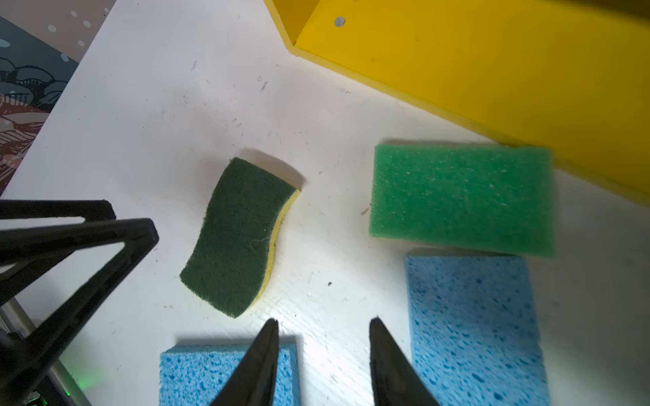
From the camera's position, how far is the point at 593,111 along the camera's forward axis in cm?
15.4

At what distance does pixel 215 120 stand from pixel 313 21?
135 mm

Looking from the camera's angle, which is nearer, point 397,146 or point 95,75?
point 397,146

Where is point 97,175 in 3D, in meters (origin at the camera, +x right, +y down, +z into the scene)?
(-0.270, -0.027, 0.271)

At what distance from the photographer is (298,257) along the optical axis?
0.197 metres

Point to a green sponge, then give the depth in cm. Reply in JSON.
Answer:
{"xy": [460, 196], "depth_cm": 15.7}

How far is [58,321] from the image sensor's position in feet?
0.316

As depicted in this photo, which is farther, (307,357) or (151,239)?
(307,357)

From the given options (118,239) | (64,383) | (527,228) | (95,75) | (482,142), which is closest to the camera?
(118,239)

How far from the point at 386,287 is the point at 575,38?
216 millimetres

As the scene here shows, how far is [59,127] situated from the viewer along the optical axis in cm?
30.3

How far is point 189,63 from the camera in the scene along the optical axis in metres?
0.265

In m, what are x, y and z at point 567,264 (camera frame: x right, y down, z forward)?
(0.164, 0.041, 0.154)

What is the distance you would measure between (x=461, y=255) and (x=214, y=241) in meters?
0.194

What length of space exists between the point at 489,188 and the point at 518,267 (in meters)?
0.051

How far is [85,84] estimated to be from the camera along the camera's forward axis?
30.4 cm

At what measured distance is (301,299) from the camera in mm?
191

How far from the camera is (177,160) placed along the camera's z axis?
0.246 m
